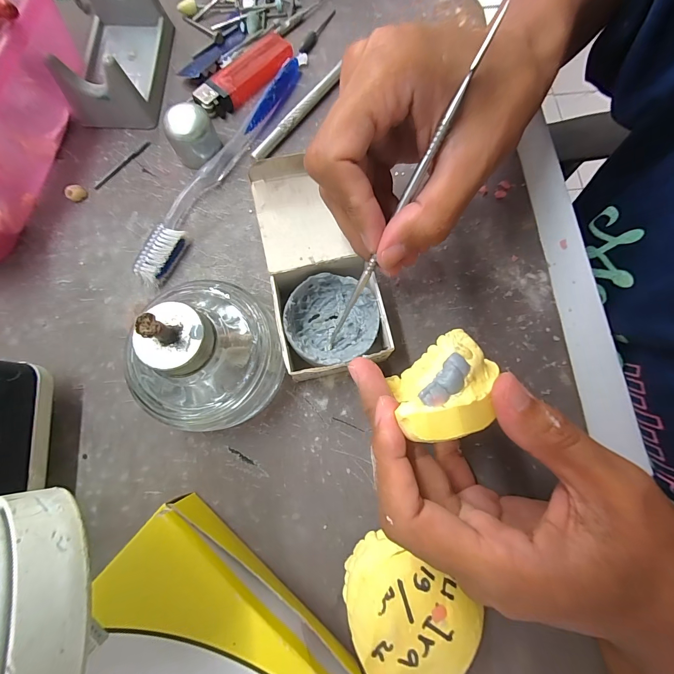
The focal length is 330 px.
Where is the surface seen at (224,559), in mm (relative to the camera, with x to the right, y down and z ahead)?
(-50, 98, 147)

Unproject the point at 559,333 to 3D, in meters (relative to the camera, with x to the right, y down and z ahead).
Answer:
(0.135, -0.002, 0.202)

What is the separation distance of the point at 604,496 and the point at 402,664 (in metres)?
0.104

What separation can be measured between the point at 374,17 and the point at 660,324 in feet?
0.970

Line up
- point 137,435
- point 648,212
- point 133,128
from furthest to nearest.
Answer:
1. point 133,128
2. point 648,212
3. point 137,435

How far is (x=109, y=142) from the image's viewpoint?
233mm

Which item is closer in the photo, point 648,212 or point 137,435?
point 137,435

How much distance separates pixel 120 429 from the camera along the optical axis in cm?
18.9

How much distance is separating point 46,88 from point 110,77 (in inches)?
2.73

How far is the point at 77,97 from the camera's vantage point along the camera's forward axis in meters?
0.216

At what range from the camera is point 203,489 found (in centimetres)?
18.2

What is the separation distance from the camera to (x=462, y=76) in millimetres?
127

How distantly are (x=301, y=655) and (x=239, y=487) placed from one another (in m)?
0.076

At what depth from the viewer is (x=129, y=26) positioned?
0.250m

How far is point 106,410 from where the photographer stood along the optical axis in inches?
7.53

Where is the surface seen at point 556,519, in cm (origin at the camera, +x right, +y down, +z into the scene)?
(8.0, 6.6, 12.1)

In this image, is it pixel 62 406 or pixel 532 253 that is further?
pixel 532 253

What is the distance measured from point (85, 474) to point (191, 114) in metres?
0.220

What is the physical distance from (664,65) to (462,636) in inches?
14.45

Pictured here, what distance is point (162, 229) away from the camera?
0.206m

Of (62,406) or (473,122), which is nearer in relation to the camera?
(473,122)

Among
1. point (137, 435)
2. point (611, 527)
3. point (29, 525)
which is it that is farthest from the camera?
point (137, 435)

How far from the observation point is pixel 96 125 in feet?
0.768
